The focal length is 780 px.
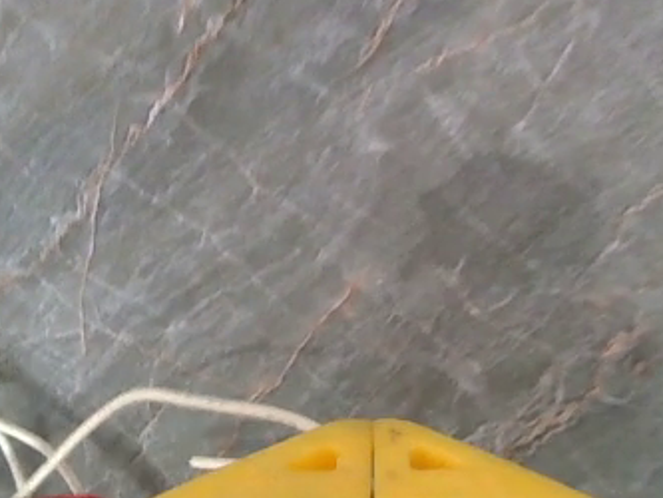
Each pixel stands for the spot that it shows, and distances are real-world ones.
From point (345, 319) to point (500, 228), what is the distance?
0.030 meters

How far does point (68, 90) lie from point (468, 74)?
7.4 cm

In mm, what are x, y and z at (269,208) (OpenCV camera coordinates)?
(-11, -7, 137)

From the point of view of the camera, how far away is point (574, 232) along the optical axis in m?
0.126

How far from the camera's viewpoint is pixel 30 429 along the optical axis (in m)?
0.148

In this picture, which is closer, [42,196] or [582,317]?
[582,317]

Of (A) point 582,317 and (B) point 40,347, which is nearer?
(A) point 582,317

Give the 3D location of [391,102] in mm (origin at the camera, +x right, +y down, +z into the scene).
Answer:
(10, -25, 132)

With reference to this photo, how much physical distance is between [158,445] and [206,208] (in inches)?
1.67

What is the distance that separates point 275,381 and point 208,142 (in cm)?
4.3

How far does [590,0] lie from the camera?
0.124m

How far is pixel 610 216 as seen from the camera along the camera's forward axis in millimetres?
124

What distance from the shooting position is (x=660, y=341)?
0.123 m

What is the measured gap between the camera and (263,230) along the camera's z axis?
13.7 centimetres

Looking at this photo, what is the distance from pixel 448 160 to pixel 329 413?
0.155 ft

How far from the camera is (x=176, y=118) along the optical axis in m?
0.140

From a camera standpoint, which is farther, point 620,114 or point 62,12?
point 62,12

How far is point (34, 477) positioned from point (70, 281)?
3.5cm

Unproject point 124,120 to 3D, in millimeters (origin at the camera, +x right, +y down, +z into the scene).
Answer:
(-38, -24, 142)

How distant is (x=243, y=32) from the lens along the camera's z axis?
0.450 ft

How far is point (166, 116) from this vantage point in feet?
0.461
